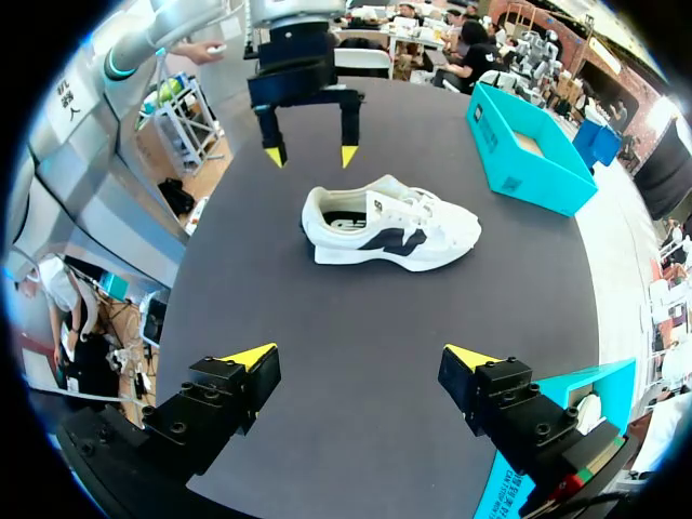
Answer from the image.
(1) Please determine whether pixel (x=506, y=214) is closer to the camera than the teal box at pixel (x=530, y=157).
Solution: No
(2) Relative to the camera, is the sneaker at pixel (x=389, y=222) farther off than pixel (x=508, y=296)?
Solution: No
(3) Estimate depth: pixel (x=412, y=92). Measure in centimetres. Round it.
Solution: 63cm or so.
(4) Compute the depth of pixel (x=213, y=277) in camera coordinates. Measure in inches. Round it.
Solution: Estimated at 14in.
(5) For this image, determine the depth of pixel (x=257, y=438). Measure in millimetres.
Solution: The camera is 255mm from pixel (x=257, y=438).
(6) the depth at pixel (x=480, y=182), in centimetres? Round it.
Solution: Close to 45cm.
